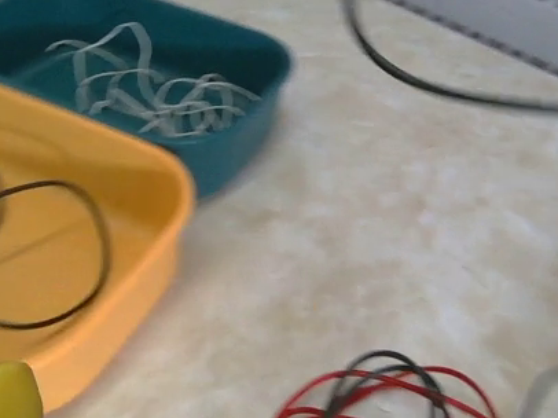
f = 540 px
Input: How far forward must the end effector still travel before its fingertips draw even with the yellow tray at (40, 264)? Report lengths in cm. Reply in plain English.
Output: The forward offset of the yellow tray at (40, 264) from the gripper's fingertips along the tool axis is 20.3 centimetres.
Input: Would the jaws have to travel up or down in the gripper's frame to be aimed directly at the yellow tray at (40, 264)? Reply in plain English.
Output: To aim directly at the yellow tray at (40, 264), the end effector must shift, in its own frame, down.
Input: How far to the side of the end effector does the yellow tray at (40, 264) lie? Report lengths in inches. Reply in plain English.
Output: I need to move sideways to line up with the yellow tray at (40, 264), and the move is 6.4 inches to the left.
